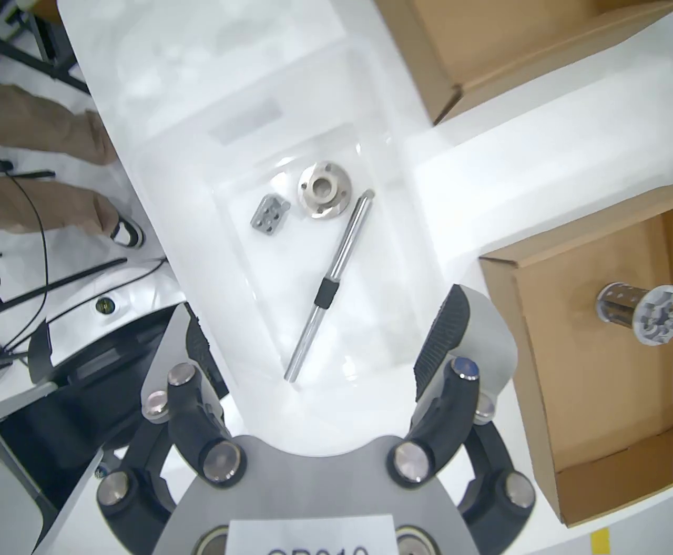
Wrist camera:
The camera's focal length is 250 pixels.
Q1. Please state how far the small drilled block located at 269,215 has to travel left/right, up/down and forward/back, in directions relative to the camera, to get to the round flange located at 322,191.
A1. Right 5.7 cm / up 2.4 cm / back 0.9 cm

Q2. Check this for me: is the small drilled block located at 269,215 narrower than 1 cm? Yes or no?
A2. No

